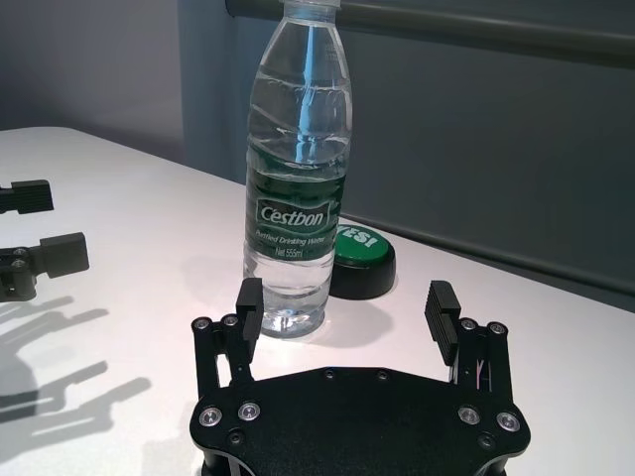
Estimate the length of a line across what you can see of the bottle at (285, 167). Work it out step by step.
Actual span ≈ 5.5 cm
Edge pixels: (247, 165), (346, 171)
Span in the image = √((346 - 247)² + (171 - 165)²) = 99 px
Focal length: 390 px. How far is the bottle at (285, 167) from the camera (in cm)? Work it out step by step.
Distance from the camera = focal length × actual span / span in the image = 390 × 5.5 / 99 = 21.7 cm
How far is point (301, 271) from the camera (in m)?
0.241
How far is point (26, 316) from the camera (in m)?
0.259
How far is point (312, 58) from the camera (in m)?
0.187
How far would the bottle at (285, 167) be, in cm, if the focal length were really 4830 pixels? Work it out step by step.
Distance from the camera = focal length × actual span / span in the image = 4830 × 5.5 / 99 = 268.3 cm
